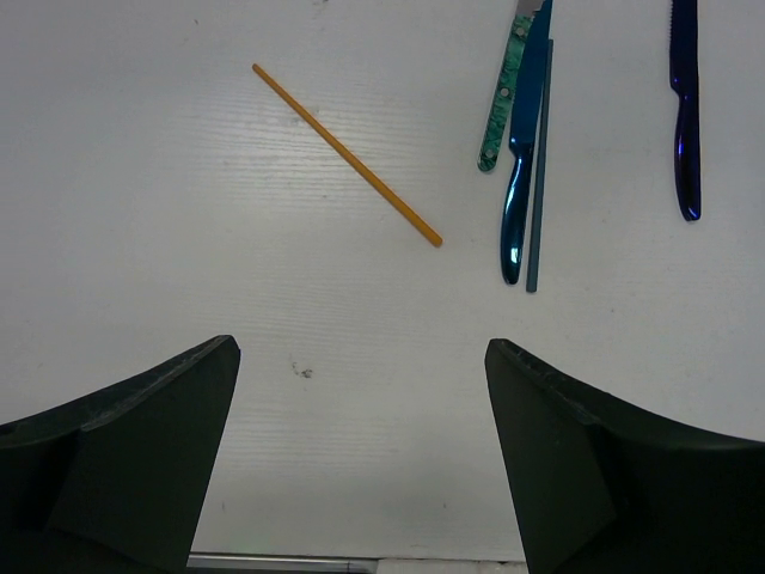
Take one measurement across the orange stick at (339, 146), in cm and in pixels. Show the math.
Real span ≈ 18.7 cm
Edge pixels: (253, 64), (440, 244)
Span in pixels = √((440 - 253)² + (244 - 64)²) = 260 px
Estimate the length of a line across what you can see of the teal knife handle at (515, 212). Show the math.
Real span ≈ 10.1 cm
Edge pixels: (508, 282), (522, 144)
Span in pixels = √((522 - 508)² + (282 - 144)²) = 139 px
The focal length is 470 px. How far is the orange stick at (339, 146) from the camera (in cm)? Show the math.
Distance = focal length × real span / span in pixels = 470 × 18.7 / 260 = 33.8 cm
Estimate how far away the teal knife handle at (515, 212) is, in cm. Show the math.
Distance = focal length × real span / span in pixels = 470 × 10.1 / 139 = 34.2 cm
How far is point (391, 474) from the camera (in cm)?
34.4
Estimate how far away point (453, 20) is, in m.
0.339
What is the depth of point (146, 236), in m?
0.336
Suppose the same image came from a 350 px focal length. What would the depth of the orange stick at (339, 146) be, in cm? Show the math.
Distance = focal length × real span / span in pixels = 350 × 18.7 / 260 = 25.2 cm
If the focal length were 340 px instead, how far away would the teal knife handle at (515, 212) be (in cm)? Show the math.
Distance = focal length × real span / span in pixels = 340 × 10.1 / 139 = 24.7 cm
